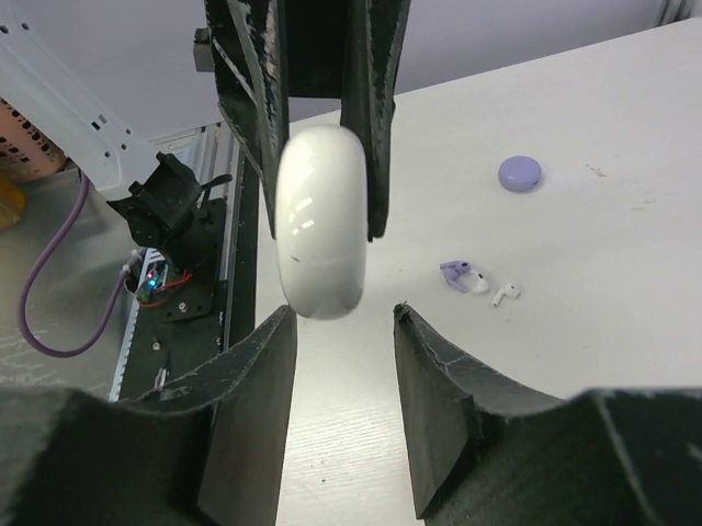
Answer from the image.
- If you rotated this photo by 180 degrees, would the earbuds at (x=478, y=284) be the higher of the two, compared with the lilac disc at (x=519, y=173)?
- yes
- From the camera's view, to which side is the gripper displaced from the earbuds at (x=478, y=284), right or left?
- left
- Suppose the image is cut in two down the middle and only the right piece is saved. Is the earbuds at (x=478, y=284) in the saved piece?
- yes
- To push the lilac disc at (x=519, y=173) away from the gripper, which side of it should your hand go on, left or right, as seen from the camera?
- left
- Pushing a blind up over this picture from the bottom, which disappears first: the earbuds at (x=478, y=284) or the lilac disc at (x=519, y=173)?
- the earbuds
